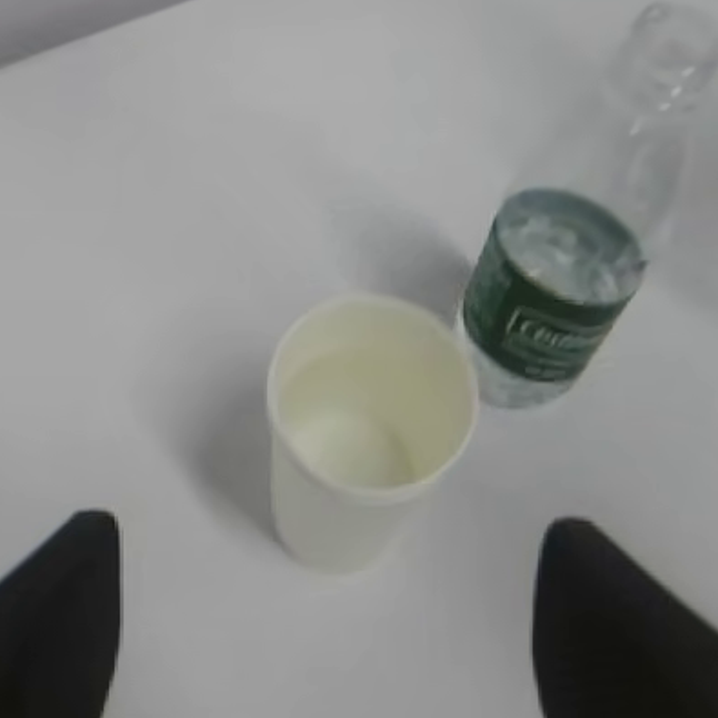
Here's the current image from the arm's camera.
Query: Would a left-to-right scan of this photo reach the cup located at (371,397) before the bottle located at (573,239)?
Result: yes
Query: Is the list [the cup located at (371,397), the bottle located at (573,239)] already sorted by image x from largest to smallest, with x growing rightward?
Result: no
